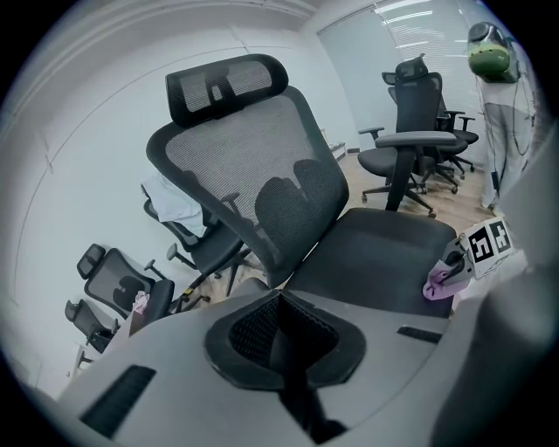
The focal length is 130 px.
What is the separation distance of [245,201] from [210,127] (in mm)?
214

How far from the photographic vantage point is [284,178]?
35.6cm

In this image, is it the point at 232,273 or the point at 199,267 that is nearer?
the point at 199,267

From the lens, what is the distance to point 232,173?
0.962 ft

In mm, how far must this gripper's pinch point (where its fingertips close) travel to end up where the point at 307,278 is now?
327

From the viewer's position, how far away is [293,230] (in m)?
0.380

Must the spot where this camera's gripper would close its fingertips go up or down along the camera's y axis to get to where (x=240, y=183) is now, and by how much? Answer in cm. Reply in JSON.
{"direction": "up", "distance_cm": 15.5}

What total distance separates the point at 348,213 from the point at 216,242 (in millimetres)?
879

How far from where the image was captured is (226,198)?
0.287 meters

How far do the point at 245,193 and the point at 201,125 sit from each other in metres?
0.211

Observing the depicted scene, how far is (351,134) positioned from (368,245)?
2608 mm

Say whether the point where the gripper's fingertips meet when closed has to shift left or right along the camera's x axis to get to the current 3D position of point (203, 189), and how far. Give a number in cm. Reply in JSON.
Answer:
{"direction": "left", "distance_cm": 17.6}

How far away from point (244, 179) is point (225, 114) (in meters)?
0.196

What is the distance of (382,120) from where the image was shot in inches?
56.29

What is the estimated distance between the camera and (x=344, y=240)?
1.470 ft

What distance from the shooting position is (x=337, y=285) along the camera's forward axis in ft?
1.113

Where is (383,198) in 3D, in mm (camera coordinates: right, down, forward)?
(1008, -267, 1073)

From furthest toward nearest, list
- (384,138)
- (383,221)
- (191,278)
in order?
(191,278) → (383,221) → (384,138)

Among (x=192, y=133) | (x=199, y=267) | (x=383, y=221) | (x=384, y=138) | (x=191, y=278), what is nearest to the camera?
(x=192, y=133)

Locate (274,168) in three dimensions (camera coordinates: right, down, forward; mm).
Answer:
(-12, -156, 342)

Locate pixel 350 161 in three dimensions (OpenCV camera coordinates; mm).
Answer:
(1212, -1105, 1943)

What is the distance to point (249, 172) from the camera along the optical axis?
312mm

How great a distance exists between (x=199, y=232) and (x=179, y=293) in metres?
0.866

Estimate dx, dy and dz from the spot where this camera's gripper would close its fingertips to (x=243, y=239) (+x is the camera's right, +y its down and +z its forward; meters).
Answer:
(-0.091, -0.022, 0.188)

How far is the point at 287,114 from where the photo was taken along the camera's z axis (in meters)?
0.351

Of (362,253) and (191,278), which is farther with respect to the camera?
(191,278)

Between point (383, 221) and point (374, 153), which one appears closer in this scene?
point (383, 221)
